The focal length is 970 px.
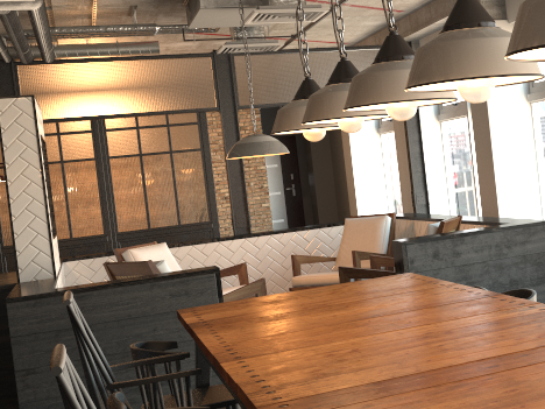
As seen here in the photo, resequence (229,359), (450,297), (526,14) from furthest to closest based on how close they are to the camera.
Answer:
(450,297)
(229,359)
(526,14)

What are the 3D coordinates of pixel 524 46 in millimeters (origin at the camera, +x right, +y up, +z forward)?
(443, 291, 1738)

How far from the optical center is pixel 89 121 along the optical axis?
11.8 m

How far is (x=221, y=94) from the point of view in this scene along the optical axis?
10.9 m

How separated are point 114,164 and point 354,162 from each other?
4.11 m

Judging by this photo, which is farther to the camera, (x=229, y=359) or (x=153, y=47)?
(x=153, y=47)

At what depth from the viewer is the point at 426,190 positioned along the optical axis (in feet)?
36.9

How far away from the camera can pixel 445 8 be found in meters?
10.3

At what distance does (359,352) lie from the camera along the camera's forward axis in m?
3.18

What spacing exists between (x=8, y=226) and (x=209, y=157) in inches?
82.2

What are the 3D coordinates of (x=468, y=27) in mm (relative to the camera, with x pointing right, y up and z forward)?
(464, 439, 2385)

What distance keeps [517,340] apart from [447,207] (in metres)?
9.36

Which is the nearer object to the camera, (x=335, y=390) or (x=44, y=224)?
(x=335, y=390)

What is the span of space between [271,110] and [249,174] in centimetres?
296

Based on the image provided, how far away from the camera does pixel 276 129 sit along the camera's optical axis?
436 centimetres

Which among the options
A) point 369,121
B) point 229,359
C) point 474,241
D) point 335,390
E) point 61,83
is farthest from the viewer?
point 369,121

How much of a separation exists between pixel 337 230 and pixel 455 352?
7.44 meters

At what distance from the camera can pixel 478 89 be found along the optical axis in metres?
2.42

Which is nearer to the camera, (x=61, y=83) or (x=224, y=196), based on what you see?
(x=61, y=83)

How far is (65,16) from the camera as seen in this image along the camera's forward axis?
34.2ft

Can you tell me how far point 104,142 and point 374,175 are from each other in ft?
14.6

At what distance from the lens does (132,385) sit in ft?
12.3

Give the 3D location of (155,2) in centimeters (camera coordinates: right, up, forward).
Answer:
(-103, 189, 989)
